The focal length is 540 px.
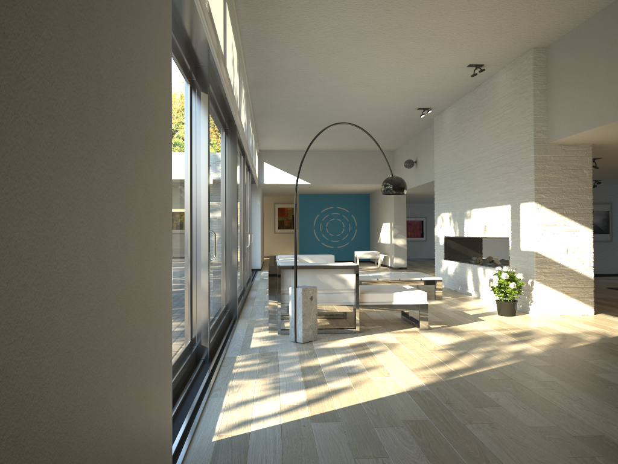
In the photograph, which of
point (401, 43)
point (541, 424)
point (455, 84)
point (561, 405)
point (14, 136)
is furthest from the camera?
point (455, 84)

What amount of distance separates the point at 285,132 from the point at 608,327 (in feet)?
24.4

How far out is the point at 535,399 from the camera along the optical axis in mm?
3042

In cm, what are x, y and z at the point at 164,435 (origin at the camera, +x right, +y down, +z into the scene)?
(-52, 76, 192)

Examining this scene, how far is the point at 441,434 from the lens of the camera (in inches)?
99.3

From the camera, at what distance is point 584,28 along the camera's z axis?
17.6ft

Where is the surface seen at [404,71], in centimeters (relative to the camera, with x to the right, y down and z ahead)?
(124, -200, 699)

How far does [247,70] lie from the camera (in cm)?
691

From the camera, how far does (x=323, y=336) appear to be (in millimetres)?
4897

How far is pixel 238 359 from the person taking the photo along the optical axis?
13.2 feet

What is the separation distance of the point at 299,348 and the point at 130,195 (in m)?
3.17

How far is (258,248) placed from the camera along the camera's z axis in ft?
44.4

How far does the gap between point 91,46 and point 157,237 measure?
78 cm

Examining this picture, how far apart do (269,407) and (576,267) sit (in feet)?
15.0

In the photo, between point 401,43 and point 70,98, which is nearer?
point 70,98

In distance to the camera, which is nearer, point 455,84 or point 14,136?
point 14,136

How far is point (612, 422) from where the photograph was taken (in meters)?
2.67

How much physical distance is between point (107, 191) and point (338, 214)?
52.3 ft

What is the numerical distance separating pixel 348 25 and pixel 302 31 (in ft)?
1.60

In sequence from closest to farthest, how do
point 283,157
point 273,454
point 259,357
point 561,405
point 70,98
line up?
point 70,98 < point 273,454 < point 561,405 < point 259,357 < point 283,157

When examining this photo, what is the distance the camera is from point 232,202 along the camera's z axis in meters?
5.89

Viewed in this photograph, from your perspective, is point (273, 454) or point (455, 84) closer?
point (273, 454)

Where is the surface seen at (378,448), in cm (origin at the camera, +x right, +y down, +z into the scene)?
(31, 98, 235)
